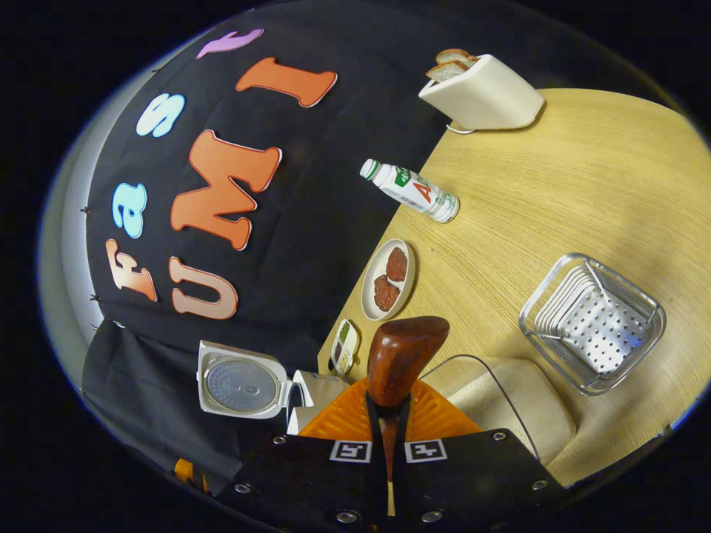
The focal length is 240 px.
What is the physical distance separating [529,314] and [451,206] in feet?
0.881

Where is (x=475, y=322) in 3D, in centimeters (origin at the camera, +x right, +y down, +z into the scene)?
(16.8, 9.0, 29.6)

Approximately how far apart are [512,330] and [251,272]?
0.796 meters

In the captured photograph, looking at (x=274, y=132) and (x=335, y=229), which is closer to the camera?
(x=274, y=132)

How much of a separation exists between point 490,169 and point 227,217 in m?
0.728

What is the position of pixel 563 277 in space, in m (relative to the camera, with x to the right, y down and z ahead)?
(0.225, 0.013, 0.183)

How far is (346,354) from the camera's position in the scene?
64.6 cm

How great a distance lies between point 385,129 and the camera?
596 millimetres

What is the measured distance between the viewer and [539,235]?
23.1 cm

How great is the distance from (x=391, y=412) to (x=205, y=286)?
918 millimetres

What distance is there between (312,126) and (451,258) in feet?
1.844

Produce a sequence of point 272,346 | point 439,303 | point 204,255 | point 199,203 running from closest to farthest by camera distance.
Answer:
point 439,303 < point 199,203 < point 204,255 < point 272,346

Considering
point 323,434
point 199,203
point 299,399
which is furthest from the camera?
point 199,203

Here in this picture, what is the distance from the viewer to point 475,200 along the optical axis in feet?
1.222

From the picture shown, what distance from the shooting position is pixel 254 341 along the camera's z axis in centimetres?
99.2

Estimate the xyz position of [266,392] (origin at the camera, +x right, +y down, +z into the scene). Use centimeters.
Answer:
(-24.2, 36.5, 50.1)

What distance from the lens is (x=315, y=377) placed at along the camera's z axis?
0.465 metres

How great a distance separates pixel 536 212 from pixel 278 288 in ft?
2.702

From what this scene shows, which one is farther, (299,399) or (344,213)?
(344,213)

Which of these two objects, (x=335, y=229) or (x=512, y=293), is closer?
(x=512, y=293)

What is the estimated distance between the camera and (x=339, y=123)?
0.571m

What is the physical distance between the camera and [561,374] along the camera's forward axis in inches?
5.65

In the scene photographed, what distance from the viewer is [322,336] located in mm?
1040
